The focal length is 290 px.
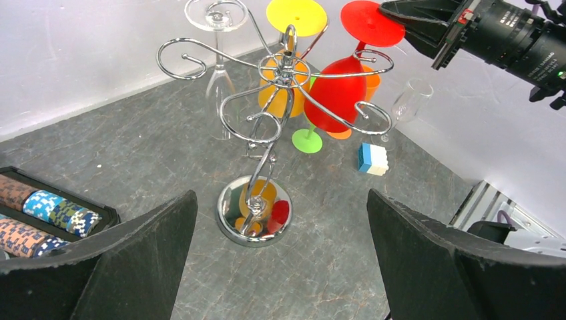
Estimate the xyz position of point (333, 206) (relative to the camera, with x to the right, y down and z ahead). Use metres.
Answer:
(0.095, 0.094, 0.597)

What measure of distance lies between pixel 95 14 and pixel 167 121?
237 mm

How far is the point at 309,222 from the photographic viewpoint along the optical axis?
1.846 feet

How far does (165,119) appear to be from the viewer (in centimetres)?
64.6

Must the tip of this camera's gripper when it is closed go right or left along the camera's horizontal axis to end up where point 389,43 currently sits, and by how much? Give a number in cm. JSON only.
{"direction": "right", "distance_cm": 11.1}

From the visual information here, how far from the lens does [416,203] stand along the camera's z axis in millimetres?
646

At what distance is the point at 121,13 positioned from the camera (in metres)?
0.571

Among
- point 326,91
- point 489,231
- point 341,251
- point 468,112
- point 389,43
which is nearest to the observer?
point 389,43

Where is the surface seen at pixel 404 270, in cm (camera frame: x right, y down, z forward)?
(4.2, 4.0, 10.3)

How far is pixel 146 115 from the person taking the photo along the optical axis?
642 mm

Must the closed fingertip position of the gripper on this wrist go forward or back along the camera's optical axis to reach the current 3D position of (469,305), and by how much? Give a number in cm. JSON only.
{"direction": "back", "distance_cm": 8.2}

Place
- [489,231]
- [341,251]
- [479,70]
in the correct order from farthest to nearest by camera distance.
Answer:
[479,70]
[341,251]
[489,231]

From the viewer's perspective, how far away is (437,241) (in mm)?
83

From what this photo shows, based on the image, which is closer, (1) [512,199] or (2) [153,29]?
(2) [153,29]

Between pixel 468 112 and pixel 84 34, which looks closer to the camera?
pixel 84 34

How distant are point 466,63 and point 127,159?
746 mm

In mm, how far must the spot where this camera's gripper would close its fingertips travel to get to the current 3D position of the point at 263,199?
402

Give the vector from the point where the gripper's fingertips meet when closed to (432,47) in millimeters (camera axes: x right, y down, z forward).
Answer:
(168, -148, 178)

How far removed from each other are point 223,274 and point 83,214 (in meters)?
0.231

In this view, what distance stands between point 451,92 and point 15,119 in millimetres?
937

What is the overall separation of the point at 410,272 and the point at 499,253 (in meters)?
0.034

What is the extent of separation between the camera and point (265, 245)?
20.27 inches

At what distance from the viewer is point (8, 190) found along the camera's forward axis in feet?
1.383

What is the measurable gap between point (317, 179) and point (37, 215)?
0.481 metres

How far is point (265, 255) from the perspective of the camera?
0.507m

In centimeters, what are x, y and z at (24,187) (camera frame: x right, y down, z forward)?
(-39.5, 4.0, 42.8)
